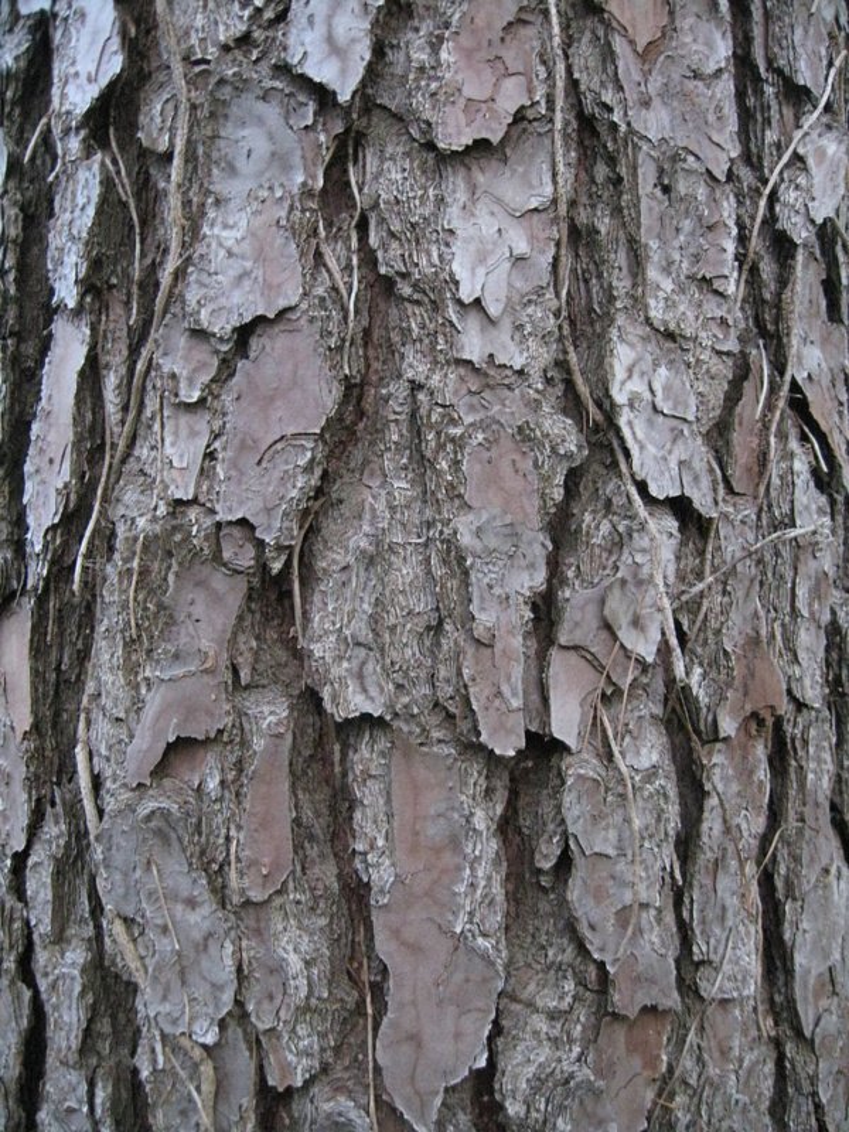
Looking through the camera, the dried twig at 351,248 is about 52.6 centimeters away.
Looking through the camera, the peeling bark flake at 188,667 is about 52.4 centimeters away.
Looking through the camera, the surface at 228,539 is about 52.3 centimeters away.
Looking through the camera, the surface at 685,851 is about 53.6 centimeters away.
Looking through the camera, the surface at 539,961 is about 52.2 centimeters away.
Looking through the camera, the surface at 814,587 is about 56.1 centimeters away.
